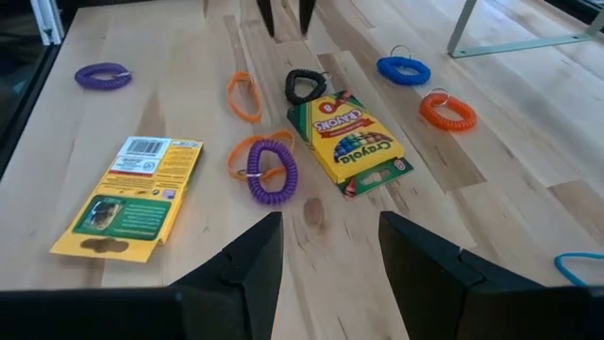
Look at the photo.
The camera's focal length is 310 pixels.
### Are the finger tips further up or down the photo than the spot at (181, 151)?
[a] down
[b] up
a

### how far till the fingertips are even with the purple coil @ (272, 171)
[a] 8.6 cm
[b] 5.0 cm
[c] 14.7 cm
c

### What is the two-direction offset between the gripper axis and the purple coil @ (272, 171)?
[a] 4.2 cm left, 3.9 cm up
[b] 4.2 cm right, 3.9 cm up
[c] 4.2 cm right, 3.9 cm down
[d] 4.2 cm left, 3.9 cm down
d

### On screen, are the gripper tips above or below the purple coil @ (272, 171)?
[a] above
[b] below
b

